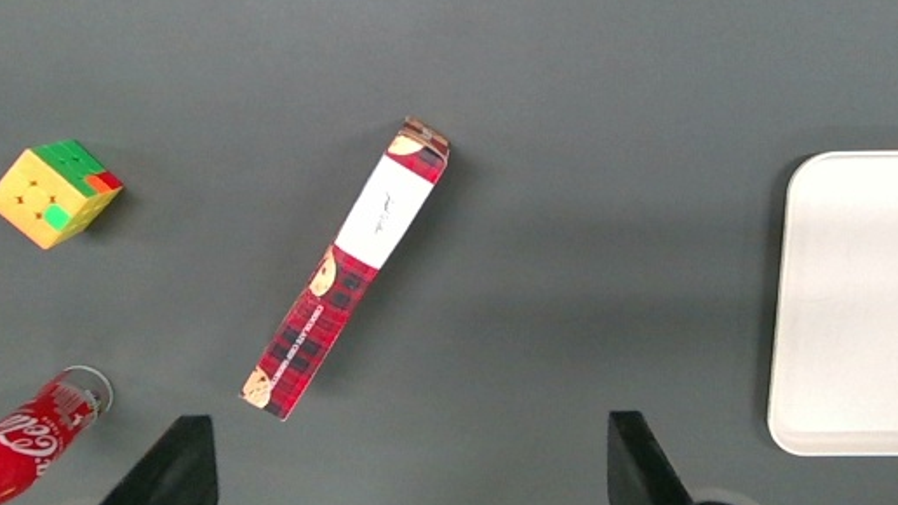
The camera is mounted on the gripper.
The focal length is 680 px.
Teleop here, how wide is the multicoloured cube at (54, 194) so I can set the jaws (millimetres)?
70 millimetres
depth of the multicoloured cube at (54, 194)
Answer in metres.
0.494 metres
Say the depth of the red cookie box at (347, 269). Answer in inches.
18.4 inches
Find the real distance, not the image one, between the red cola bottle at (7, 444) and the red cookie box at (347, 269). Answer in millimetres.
267 millimetres
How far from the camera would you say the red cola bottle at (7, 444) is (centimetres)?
46.7 centimetres
